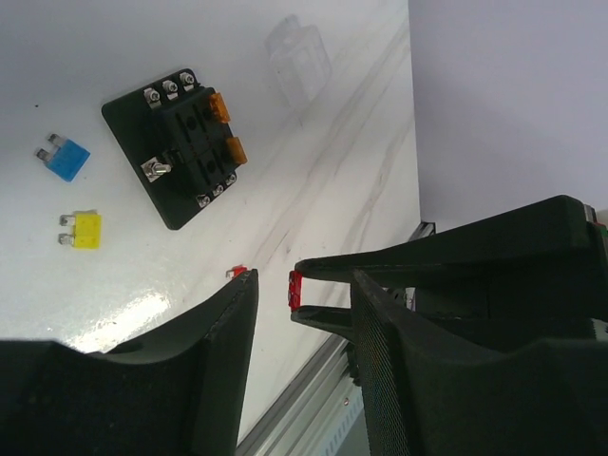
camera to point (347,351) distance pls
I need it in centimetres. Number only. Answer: 47.4
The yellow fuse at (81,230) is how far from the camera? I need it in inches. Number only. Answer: 7.7
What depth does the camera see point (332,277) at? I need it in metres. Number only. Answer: 0.189
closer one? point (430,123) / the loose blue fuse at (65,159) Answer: loose blue fuse at (65,159)
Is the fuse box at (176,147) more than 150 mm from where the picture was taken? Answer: Yes
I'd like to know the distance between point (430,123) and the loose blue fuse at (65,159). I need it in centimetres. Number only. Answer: 61.1
